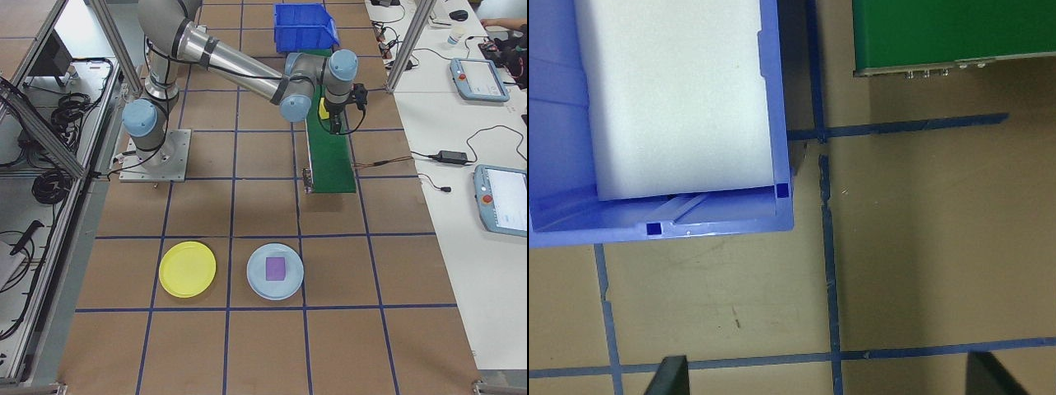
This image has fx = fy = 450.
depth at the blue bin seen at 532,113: 0.341m
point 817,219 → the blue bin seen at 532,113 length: 0.268m
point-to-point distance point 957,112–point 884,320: 0.226m
